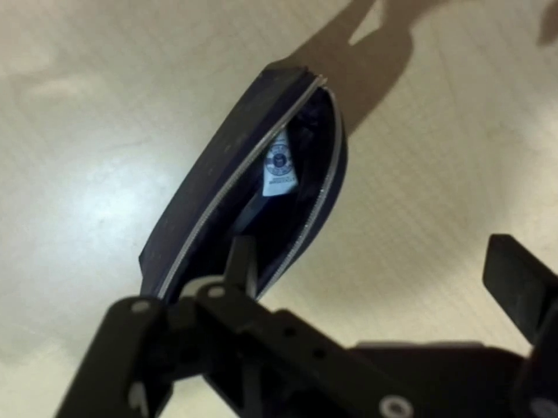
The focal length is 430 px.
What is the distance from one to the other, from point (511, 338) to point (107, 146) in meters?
0.368

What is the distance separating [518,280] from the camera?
0.136 m

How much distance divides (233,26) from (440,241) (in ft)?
0.718

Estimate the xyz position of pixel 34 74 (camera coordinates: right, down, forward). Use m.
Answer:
(-0.159, -0.088, 0.284)

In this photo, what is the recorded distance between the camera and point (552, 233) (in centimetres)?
32.8

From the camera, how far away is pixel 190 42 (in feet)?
0.903

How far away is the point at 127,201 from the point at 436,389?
0.279m

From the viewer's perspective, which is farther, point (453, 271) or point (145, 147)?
point (453, 271)

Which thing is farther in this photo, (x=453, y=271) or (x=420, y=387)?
(x=453, y=271)

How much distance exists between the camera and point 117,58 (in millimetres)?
280

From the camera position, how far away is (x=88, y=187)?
1.034 feet

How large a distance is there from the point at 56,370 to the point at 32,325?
5.0 cm

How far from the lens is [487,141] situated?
0.982ft

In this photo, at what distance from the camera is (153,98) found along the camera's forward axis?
0.290 meters

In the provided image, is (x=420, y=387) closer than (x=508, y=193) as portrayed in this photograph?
Yes

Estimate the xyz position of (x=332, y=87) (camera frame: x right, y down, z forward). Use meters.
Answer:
(0.036, -0.082, 0.286)

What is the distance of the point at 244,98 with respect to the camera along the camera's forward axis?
277mm
